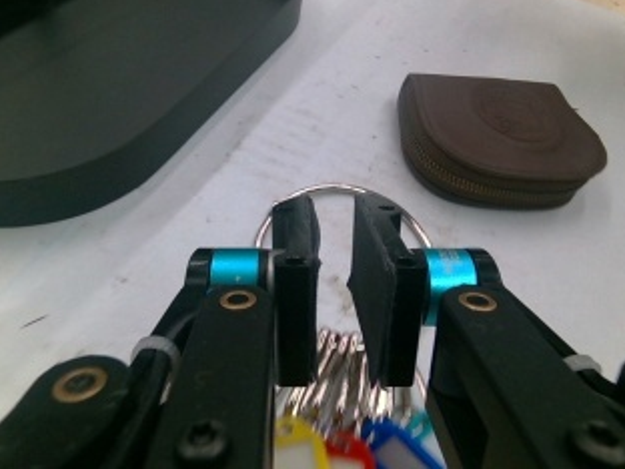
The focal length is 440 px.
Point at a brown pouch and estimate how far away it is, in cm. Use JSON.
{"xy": [501, 147], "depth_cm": 22.2}
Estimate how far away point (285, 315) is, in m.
0.082
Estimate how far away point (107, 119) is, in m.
0.229
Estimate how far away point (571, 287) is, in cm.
21.4
